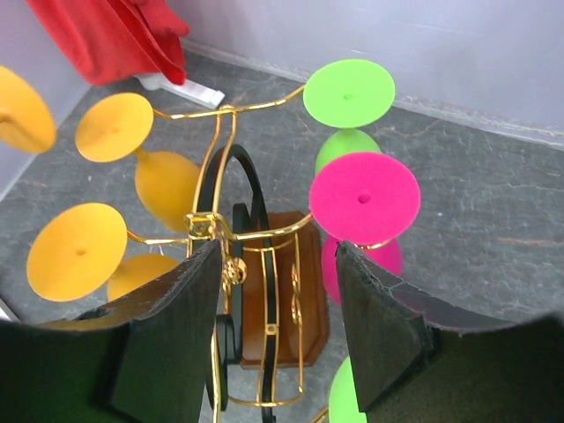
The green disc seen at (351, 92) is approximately 7.4 centimeters in width.
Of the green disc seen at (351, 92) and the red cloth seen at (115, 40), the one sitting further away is the red cloth.
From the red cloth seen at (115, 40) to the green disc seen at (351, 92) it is 43.6 centimeters.
